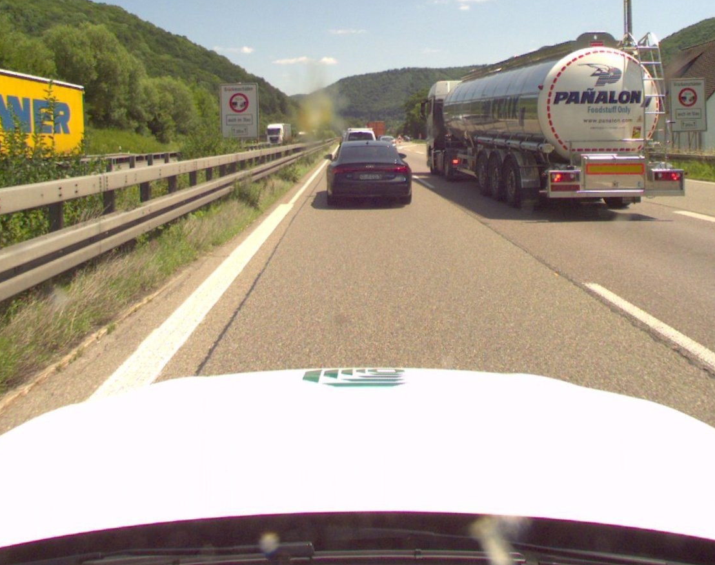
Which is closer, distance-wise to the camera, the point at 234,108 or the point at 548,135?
the point at 548,135

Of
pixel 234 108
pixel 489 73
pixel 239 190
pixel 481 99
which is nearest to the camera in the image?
pixel 239 190

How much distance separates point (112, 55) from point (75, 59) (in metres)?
5.84

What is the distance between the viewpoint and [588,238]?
30.0ft

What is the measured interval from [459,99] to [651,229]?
10.1 metres

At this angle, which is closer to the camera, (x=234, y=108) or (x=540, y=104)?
(x=540, y=104)

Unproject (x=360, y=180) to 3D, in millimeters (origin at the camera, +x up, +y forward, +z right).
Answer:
(2024, 12550, 46)

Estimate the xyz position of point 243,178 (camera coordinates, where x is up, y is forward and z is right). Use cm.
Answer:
(200, 1223, -228)

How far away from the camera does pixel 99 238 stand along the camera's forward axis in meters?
6.06

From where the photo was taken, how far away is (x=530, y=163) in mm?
12306

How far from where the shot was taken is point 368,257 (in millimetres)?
7882

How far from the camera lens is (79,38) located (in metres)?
57.6

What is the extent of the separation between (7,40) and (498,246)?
182 feet

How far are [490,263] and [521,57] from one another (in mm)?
8420

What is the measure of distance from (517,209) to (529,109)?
2086 millimetres

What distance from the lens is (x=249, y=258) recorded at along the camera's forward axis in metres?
8.02

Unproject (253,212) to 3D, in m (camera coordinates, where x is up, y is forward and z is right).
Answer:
(1.31, 11.85, -1.98)

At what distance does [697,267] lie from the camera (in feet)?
23.6

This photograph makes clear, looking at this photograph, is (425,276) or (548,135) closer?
(425,276)

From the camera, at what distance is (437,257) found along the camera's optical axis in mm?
8001

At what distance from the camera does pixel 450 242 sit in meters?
8.93

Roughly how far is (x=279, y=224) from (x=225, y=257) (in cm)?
310

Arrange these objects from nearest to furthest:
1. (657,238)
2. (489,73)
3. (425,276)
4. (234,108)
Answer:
(425,276) < (657,238) < (489,73) < (234,108)
